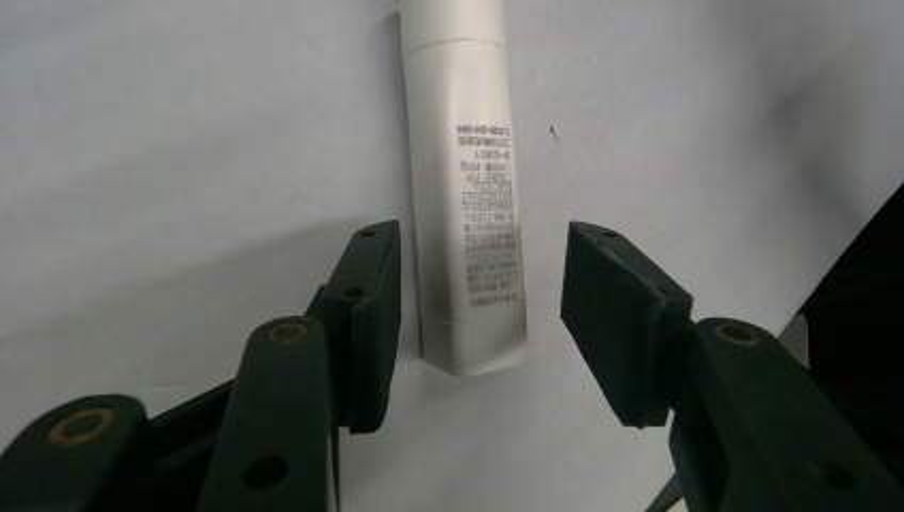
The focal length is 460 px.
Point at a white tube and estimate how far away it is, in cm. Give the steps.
Pixel: (470, 203)
Edges: (411, 190), (516, 182)
Size in pixels = √((516 - 411)² + (190 - 182)²) = 105 px
Real size ≈ 2.6 cm
Depth = focal length · real size / size in pixels = 460 · 2.6 / 105 = 11.4 cm
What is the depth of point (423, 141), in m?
0.109
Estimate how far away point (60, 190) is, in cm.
8.5
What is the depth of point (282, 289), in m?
0.103
